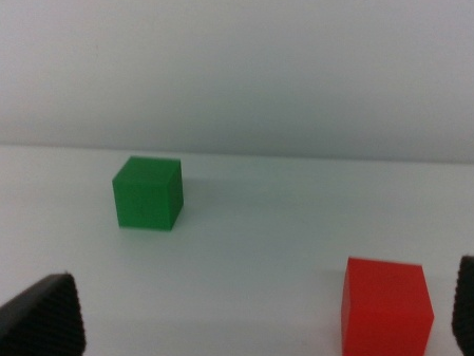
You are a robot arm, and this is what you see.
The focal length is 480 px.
the green cube at (148, 192) grip opening:
6 cm
distance between the red cube at (386, 314) and the green cube at (148, 192):
23 cm
viewer distance to the red cube at (386, 314):
29 cm
